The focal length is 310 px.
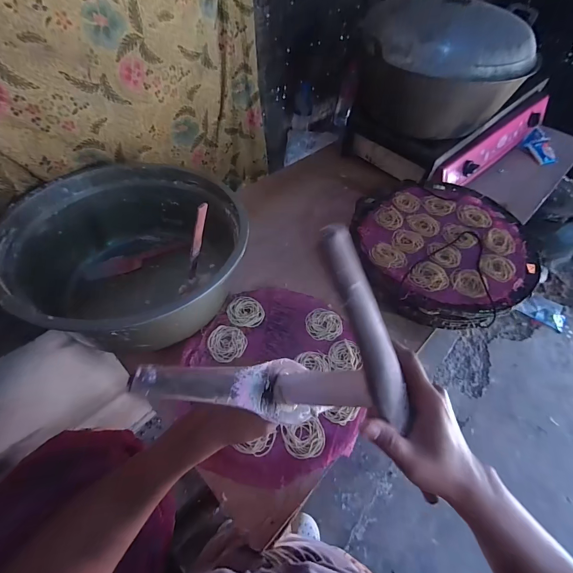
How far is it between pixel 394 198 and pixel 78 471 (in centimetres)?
110.0

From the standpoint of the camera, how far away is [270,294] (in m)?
0.70

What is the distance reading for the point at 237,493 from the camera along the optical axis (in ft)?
1.54

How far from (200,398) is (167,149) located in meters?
0.72

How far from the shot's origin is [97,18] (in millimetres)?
517

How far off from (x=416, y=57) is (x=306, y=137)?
0.51 metres

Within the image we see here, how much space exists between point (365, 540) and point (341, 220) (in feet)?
4.05

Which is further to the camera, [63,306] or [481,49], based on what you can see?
[481,49]

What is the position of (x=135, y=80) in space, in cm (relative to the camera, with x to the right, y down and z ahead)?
(-30.3, -41.3, 61.9)

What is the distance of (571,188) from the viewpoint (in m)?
1.82

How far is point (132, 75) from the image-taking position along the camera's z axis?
23.99 inches

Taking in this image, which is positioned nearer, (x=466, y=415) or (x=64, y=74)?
(x=64, y=74)

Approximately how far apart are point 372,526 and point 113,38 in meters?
1.67

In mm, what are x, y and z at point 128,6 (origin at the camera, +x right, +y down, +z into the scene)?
(-275, -488, 540)

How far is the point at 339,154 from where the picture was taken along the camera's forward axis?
108.0 cm

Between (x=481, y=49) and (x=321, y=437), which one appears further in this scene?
(x=481, y=49)

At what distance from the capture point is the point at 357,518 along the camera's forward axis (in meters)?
1.24

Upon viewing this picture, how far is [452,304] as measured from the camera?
603 mm

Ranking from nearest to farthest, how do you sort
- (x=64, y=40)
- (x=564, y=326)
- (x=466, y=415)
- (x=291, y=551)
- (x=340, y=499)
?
(x=291, y=551) < (x=64, y=40) < (x=340, y=499) < (x=466, y=415) < (x=564, y=326)

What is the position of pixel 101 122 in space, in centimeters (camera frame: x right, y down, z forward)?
(-36.8, -32.6, 61.3)

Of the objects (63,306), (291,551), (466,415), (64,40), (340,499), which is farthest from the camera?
(466,415)

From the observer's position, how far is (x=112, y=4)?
1.709 feet

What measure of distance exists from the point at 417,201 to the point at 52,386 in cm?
115.9
